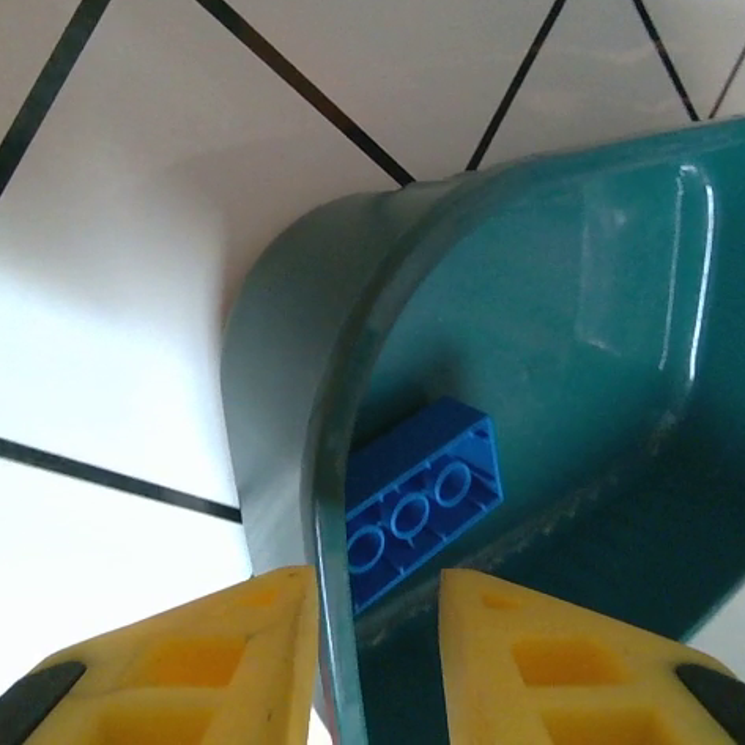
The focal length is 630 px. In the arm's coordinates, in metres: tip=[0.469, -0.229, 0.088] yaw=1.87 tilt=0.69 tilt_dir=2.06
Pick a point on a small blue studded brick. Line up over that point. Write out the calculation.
Small blue studded brick: pixel (426, 481)
Where the gripper would land: (180, 434)
Gap right in the image ≈ 0.058 m
Gap up in the image ≈ -0.022 m
Image right, in the arm's axes = (cos(yaw), sin(yaw)) = (cos(1.87), sin(1.87)) = (-0.295, 0.956)
Image up, in the arm's axes = (-sin(yaw), cos(yaw)) = (-0.956, -0.295)
Move = gap right · image right + gap up · image up = 0.058 · (-0.295, 0.956) + (-0.022) · (-0.956, -0.295) = (0.004, 0.062) m
Goal = tip + move = (0.469, -0.229) + (0.004, 0.062) = (0.473, -0.167) m
Length of the move = √(0.004² + 0.062²) = 0.062 m
Lined up to begin with (within 0.02 m)? 0.062 ≥ 0.02, so no
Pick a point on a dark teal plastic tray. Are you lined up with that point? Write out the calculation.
Dark teal plastic tray: pixel (649, 304)
Where the gripper would land: (180, 434)
Gap right in the image ≈ 0.191 m
Gap up in the image ≈ 0.006 m
Image right, in the arm's axes = (cos(yaw), sin(yaw)) = (cos(1.87), sin(1.87)) = (-0.295, 0.956)
Image up, in the arm's axes = (-sin(yaw), cos(yaw)) = (-0.956, -0.295)
Move = gap right · image right + gap up · image up = 0.191 · (-0.295, 0.956) + 0.006 · (-0.956, -0.295) = (-0.062, 0.181) m
Goal = tip + move = (0.469, -0.229) + (-0.062, 0.181) = (0.407, -0.048) m
Length of the move = √((-0.062)² + 0.181²) = 0.191 m
Lined up (within 0.02 m)? 0.191 ≥ 0.02, so no
